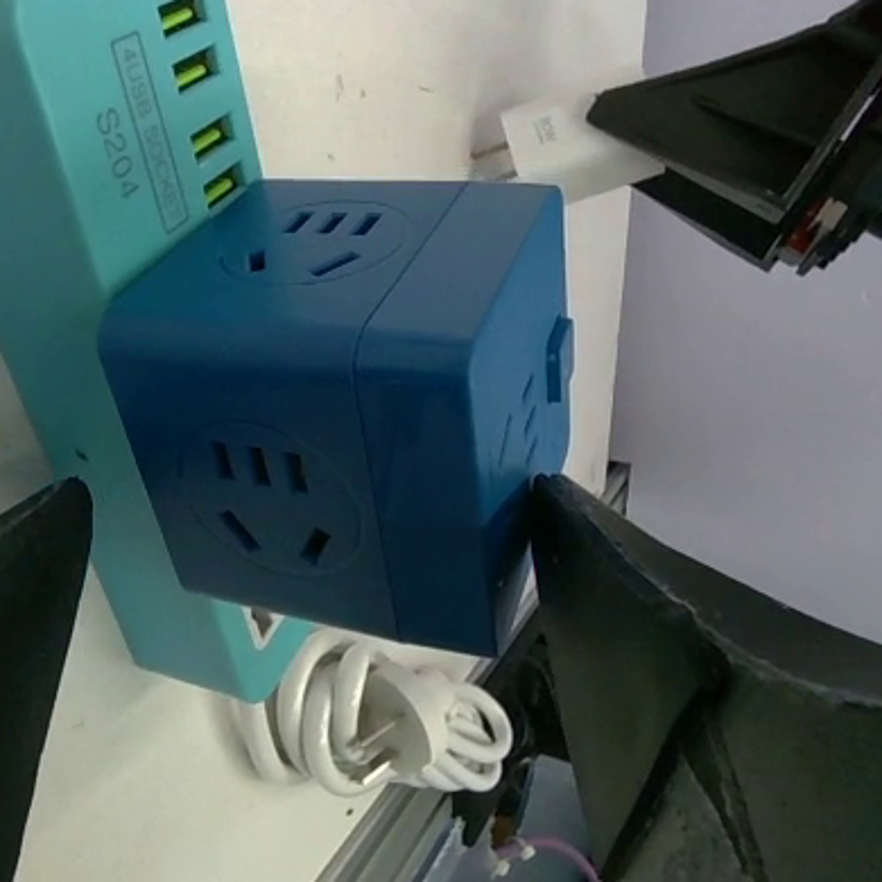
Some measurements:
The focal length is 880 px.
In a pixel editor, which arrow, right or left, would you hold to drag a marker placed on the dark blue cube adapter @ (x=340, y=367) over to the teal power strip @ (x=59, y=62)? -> left
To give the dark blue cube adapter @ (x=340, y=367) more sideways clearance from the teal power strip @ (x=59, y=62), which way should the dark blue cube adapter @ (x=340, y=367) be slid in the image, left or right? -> right
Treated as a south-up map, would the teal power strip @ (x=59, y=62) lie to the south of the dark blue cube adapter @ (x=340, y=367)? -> yes
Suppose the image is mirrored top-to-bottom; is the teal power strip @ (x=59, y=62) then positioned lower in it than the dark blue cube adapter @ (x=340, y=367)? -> yes
